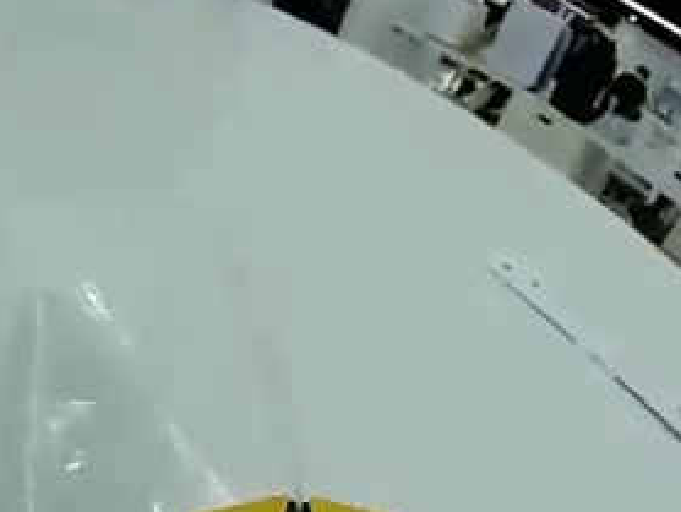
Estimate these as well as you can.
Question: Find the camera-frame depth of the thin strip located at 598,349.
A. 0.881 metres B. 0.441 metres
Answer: B

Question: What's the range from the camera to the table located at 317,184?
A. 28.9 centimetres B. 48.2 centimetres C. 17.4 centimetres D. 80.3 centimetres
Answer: B

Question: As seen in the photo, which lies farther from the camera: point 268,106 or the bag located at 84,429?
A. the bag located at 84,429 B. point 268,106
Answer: B

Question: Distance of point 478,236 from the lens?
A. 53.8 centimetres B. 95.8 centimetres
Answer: A

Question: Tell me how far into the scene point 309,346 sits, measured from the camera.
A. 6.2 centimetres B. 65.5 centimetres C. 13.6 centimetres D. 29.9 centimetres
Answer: D

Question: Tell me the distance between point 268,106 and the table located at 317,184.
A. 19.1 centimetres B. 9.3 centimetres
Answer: A

